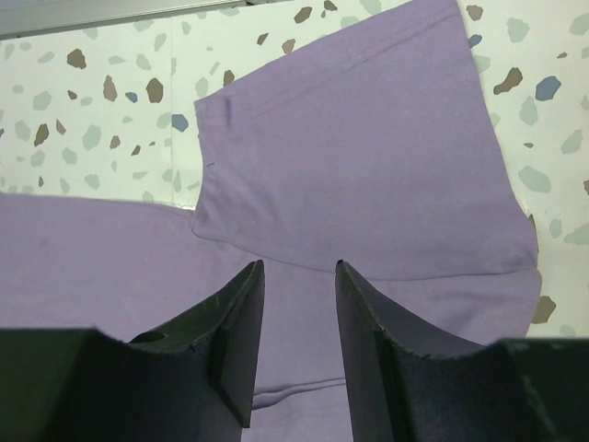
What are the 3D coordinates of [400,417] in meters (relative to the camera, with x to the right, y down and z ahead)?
(0.017, 0.032, 0.060)

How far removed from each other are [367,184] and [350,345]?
0.508ft

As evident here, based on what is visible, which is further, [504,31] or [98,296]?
[98,296]

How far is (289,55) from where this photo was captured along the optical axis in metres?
0.25

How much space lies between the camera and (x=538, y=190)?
0.724 ft

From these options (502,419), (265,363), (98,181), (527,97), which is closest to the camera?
(502,419)

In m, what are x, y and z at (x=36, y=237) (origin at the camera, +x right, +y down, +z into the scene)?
(-0.223, 0.009, 0.301)

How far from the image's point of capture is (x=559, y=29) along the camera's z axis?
21.6 centimetres

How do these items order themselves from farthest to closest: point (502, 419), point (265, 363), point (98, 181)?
point (98, 181)
point (265, 363)
point (502, 419)

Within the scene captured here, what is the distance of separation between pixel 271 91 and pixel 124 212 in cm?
14.6

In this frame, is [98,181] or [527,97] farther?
[98,181]

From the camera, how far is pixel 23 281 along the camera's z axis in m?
0.30

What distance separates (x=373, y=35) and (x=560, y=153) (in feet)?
0.46

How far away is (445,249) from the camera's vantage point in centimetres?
23.3

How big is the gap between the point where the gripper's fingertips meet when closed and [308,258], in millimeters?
103

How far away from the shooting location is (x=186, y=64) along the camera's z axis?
0.878ft

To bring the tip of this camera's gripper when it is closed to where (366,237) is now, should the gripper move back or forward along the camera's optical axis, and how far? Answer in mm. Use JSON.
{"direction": "forward", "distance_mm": 94}

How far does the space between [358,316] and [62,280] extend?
29.7 centimetres

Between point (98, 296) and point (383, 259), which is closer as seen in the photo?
point (383, 259)

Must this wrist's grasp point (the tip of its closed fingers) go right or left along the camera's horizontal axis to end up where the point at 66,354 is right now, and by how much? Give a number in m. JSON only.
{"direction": "left", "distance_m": 0.020}

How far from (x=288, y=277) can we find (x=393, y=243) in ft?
0.25

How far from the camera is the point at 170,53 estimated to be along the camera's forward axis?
0.887ft

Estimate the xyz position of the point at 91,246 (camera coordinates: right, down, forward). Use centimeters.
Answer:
(-16.9, 1.6, 28.9)

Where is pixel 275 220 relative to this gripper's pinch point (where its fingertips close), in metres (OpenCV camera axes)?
(-0.017, -0.022, 0.107)

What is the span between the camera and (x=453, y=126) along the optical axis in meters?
0.23

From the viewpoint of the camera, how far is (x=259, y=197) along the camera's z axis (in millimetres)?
258

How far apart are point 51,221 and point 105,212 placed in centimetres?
5.3
